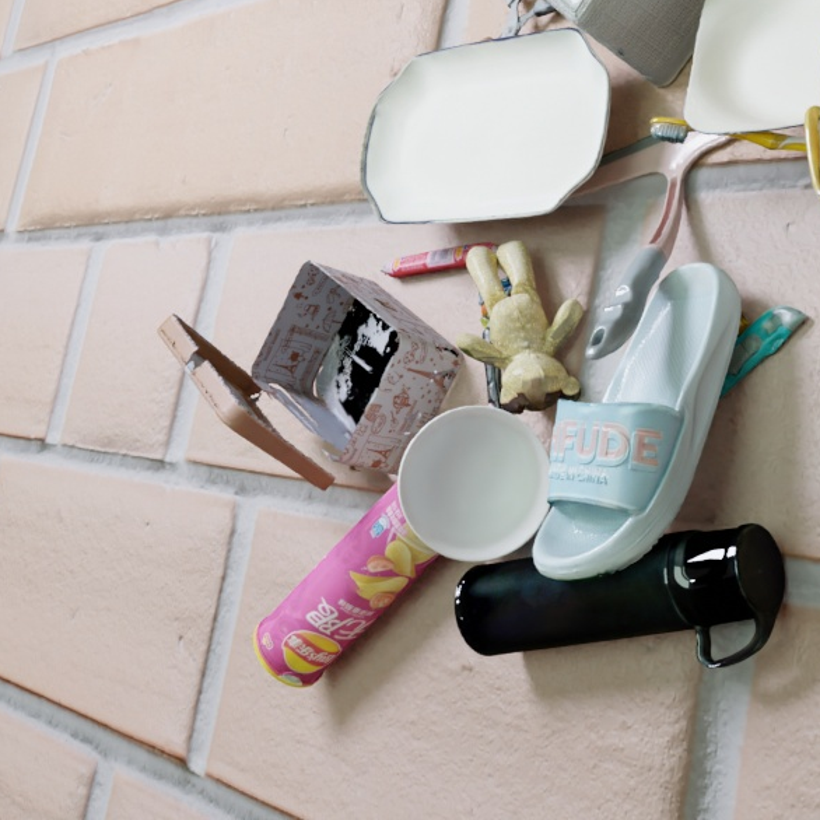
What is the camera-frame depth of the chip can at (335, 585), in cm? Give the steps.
Edge pixels: (410, 526), (267, 672)
Physical size across the line of sight: about 17.0 cm
Size in pixels = sqrt((410 - 267)^2 + (672 - 526)^2) = 204 px
Focal length: about 1280 px
Distance from the camera = focal length * physical size / size in pixels = 1280 * 17.0 / 204 = 106.7 cm
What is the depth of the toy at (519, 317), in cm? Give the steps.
Edge pixels: (519, 241), (519, 413)
Physical size across the line of sight: about 13.8 cm
Size in pixels = 413 - 241 = 172 px
Distance from the camera = focal length * physical size / size in pixels = 1280 * 13.8 / 172 = 102.7 cm
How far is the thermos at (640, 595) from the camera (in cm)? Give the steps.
Edge pixels: (457, 624), (786, 590)
Physical size across the line of sight: about 22.8 cm
Size in pixels = sqrt((786 - 457)^2 + (624 - 590)^2) = 331 px
Distance from the camera = focal length * physical size / size in pixels = 1280 * 22.8 / 331 = 88.2 cm
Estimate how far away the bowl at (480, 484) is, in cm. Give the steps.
Edge pixels: (472, 405), (471, 562)
Physical size across the line of sight: about 12.3 cm
Size in pixels = sqrt((472 - 471)^2 + (562 - 405)^2) = 157 px
Distance from the camera = focal length * physical size / size in pixels = 1280 * 12.3 / 157 = 100.3 cm
